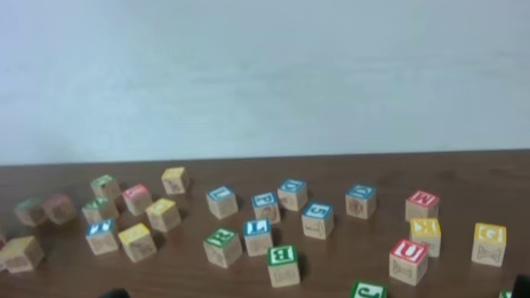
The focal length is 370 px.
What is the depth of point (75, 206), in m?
0.579
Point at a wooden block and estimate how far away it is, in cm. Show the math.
Location: (490, 234)
Edges: (486, 263), (492, 225)
Span in the image = √((492 - 486)² + (263 - 225)²) = 38 px
True span ≈ 4.1 cm
Depth = focal length × true span / span in the image = 370 × 4.1 / 38 = 39.9 cm
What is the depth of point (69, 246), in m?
0.490
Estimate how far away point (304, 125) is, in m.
0.626
